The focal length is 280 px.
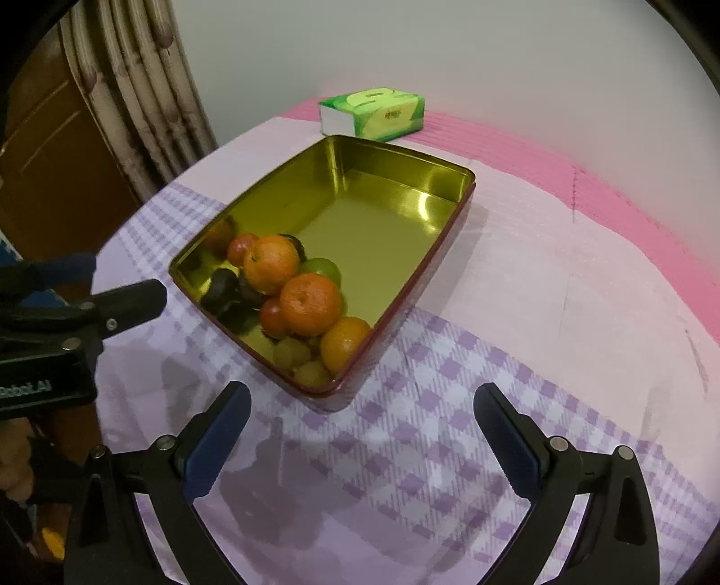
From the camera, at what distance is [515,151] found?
0.335m

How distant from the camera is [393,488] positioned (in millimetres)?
143

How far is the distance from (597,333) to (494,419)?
0.190 meters

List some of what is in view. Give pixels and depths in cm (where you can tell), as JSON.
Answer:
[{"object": "green fruit", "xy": [322, 269]}, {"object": "gold tin tray", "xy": [369, 225], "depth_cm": 25.7}, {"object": "green tissue pack", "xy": [374, 113], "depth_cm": 30.6}]

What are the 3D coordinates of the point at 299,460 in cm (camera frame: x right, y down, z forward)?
(-3.9, 10.0, 15.6)

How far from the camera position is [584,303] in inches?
7.76

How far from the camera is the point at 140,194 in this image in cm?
78.5

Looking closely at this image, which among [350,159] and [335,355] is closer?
[335,355]

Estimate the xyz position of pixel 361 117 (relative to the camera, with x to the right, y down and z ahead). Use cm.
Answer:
(0.2, -24.3, 30.2)

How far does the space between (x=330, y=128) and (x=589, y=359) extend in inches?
16.98

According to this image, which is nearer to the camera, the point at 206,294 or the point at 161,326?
the point at 206,294

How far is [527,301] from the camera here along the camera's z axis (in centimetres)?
20.4

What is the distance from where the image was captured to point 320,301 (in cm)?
16.0

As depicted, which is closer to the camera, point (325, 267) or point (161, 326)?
point (325, 267)

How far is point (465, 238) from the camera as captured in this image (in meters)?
0.244

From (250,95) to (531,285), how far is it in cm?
90.0

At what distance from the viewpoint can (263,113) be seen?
672mm

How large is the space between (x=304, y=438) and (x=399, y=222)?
0.204 m
